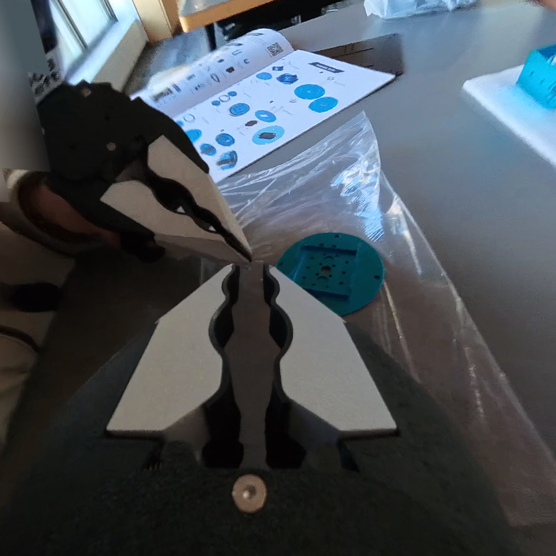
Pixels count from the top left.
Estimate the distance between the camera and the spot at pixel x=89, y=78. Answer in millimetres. about 2534 mm
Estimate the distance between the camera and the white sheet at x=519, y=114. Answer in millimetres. about 283 mm
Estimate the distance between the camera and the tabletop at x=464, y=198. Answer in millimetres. about 239 mm
